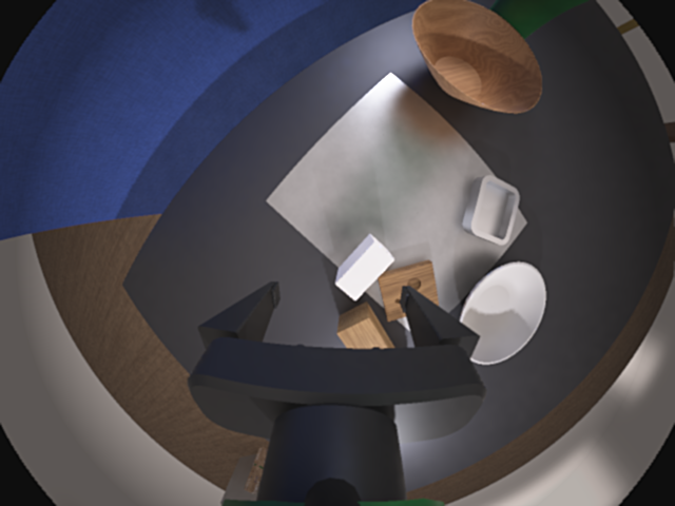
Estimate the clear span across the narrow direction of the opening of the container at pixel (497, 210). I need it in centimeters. about 5 centimeters
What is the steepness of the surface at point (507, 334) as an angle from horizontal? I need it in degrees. about 47°
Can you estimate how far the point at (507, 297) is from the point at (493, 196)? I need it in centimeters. about 16 centimeters
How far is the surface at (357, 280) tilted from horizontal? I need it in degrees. about 0°
